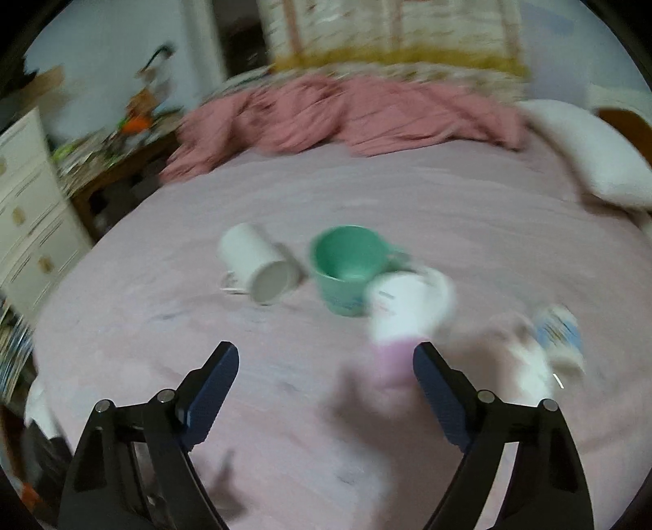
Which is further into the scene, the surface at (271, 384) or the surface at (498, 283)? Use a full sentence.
Of the surface at (271, 384) and the surface at (498, 283), the one farther from the camera is the surface at (498, 283).
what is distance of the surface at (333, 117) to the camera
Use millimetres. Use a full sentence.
Along the camera's viewing axis, the surface at (333, 117) is 789 mm out.
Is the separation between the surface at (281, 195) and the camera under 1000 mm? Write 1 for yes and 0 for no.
1
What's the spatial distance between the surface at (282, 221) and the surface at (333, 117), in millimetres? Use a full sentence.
The surface at (282, 221) and the surface at (333, 117) sit about 559 mm from each other.
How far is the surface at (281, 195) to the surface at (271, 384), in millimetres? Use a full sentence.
The straight-line distance between the surface at (281, 195) and the surface at (271, 384) is 464 mm.
